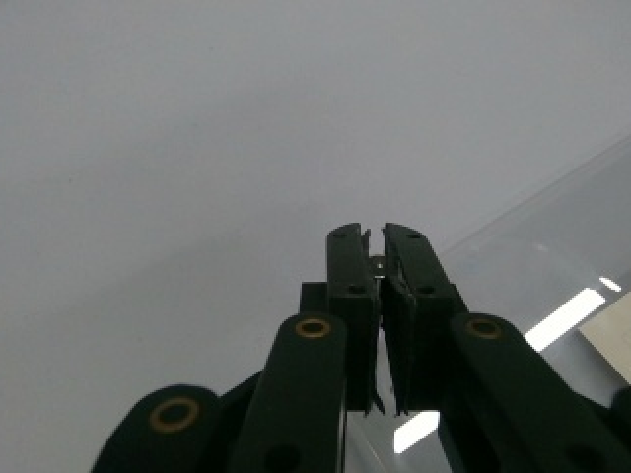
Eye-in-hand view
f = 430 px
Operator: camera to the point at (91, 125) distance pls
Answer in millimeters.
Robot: 189 millimeters
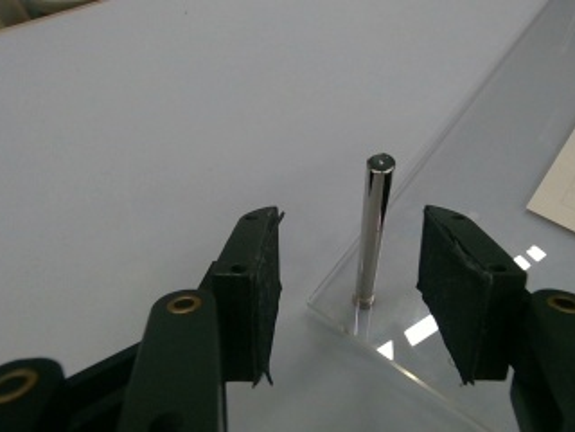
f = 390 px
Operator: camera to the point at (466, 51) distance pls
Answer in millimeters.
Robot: 219 millimeters
